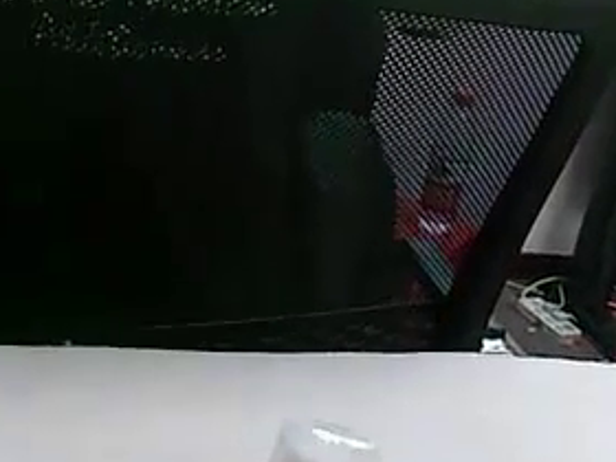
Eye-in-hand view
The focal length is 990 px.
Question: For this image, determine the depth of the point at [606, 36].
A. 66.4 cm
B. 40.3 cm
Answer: A

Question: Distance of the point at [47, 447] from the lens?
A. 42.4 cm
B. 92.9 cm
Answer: A

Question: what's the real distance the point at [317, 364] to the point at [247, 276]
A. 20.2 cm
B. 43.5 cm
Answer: A

